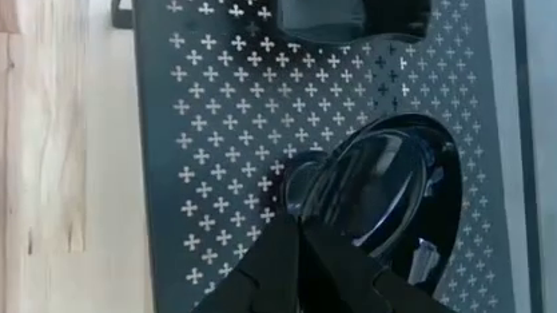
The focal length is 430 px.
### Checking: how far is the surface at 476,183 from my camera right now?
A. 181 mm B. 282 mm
B. 282 mm

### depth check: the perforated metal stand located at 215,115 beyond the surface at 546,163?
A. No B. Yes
A. No

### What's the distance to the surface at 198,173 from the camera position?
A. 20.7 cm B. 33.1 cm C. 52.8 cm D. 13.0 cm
A. 20.7 cm

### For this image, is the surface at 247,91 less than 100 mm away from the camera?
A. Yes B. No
B. No

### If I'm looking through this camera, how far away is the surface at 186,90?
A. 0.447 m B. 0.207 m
B. 0.207 m

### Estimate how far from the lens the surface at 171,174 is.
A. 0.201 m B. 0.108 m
A. 0.201 m

